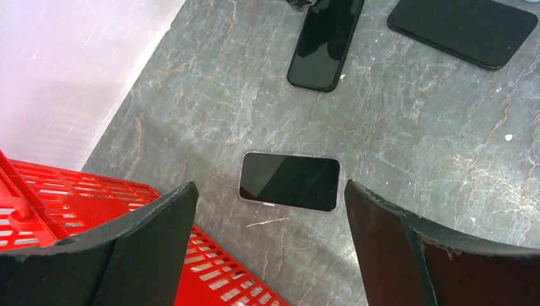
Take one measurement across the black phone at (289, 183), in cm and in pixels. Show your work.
Physical size: about 6.9 cm
Endpoints: (287, 205), (292, 156)
Size in pixels = sqrt((292 - 287)^2 + (205 - 156)^2) = 49 px
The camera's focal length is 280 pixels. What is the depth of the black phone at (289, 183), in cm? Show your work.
Distance = focal length * physical size / size in pixels = 280 * 6.9 / 49 = 39.4 cm
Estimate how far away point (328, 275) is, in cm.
35.6
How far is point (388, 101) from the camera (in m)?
0.356
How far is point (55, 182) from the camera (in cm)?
31.6
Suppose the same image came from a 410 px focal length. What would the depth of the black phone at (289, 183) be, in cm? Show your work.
Distance = focal length * physical size / size in pixels = 410 * 6.9 / 49 = 57.7 cm
